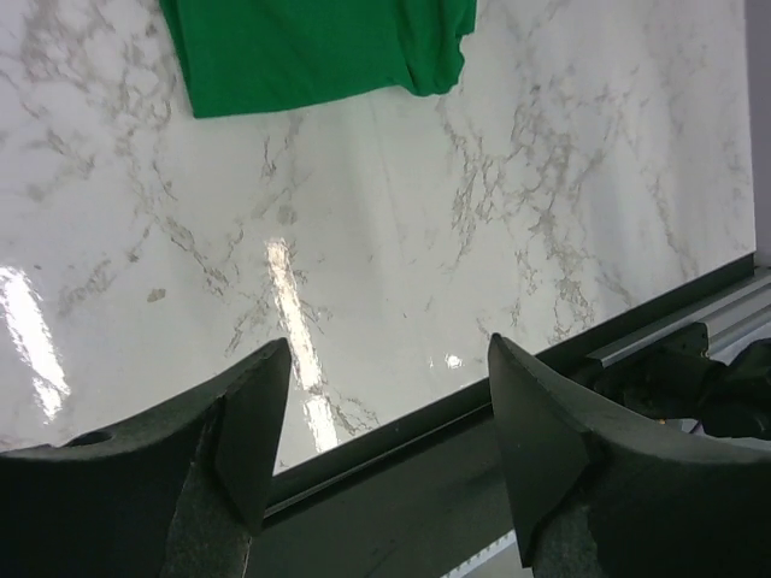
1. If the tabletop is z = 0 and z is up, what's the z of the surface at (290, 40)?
1.0 inches.
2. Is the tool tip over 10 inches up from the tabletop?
No.
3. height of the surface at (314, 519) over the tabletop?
0.0 inches.
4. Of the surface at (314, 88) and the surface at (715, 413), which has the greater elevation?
The surface at (715, 413).
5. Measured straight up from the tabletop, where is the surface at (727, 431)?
3.9 inches.
